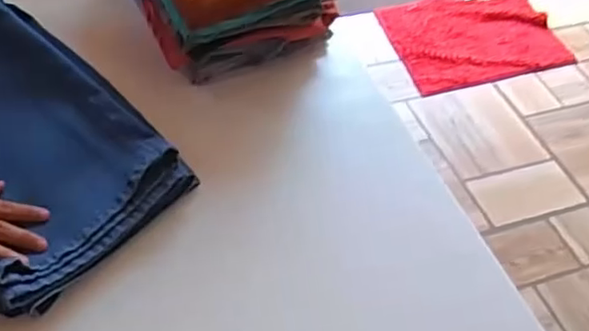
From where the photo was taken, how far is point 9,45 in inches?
26.68

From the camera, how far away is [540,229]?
168.2 centimetres

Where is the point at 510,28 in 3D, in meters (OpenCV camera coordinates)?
(0.644, -0.425, 2.109)

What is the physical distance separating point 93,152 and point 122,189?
0.058 metres

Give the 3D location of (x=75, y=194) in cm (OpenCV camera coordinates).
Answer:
(-23.1, 3.1, 63.0)

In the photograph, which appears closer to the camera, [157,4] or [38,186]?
[38,186]

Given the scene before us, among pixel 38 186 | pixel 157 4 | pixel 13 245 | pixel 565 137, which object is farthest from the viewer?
pixel 565 137

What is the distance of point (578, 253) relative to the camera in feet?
5.460

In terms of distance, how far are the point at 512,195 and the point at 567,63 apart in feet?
1.918

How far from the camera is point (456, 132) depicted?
1853 mm

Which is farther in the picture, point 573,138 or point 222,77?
point 573,138

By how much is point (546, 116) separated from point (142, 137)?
1521 millimetres

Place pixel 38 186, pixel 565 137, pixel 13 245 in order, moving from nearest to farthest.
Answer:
pixel 13 245 < pixel 38 186 < pixel 565 137

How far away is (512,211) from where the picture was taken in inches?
66.74

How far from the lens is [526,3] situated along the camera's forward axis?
2.219 m

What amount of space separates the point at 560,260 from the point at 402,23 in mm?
843

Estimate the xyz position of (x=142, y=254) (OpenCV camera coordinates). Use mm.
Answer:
(-167, 97, 667)

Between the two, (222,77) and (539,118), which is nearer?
(222,77)

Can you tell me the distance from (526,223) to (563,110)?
0.433 meters

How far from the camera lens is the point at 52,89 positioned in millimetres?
673

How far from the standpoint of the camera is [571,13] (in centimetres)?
220.8

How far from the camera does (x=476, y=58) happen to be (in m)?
2.002

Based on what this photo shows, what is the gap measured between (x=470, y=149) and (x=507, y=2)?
0.658m
